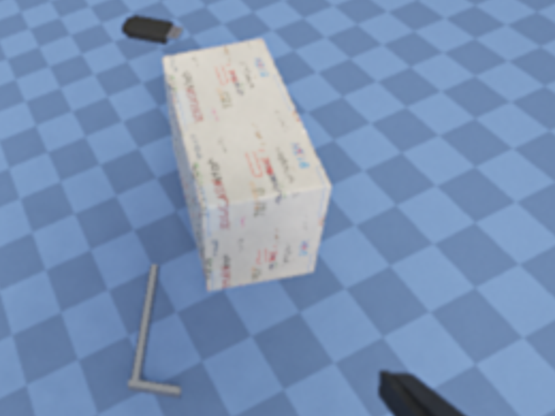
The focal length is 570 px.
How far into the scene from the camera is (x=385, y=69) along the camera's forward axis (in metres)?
0.410

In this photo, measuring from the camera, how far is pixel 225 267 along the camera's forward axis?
29.2cm

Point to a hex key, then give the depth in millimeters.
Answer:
(141,346), 284 millimeters

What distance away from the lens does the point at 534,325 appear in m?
0.317

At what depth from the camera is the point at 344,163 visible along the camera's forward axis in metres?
0.362

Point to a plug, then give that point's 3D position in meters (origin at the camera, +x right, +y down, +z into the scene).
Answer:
(150, 28), at (-0.096, -0.135, 0.408)

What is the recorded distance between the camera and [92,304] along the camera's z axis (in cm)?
29.8

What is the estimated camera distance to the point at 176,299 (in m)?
0.304

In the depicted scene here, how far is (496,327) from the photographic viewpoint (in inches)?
12.38

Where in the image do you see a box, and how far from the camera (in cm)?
[244, 165], 25.8 cm
